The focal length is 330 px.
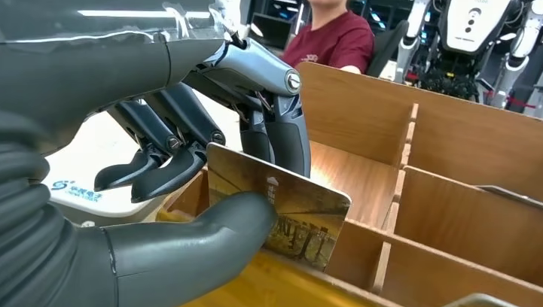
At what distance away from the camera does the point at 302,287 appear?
0.123 m

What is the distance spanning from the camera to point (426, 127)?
23.8 centimetres

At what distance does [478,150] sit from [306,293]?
0.589ft

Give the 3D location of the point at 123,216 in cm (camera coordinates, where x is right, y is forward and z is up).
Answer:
(-9.8, 21.5, -4.2)

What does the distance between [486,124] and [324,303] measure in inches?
7.13

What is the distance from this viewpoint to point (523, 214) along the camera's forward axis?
16.2 centimetres

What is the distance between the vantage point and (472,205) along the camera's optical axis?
0.559 ft

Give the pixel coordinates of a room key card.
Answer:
[300, 216]

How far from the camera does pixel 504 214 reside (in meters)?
0.165

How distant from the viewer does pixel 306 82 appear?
0.868 ft

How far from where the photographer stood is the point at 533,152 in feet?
0.711

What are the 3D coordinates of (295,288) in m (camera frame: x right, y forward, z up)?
(0.009, 0.124, -0.052)

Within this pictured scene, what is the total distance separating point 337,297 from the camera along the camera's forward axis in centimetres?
11.9
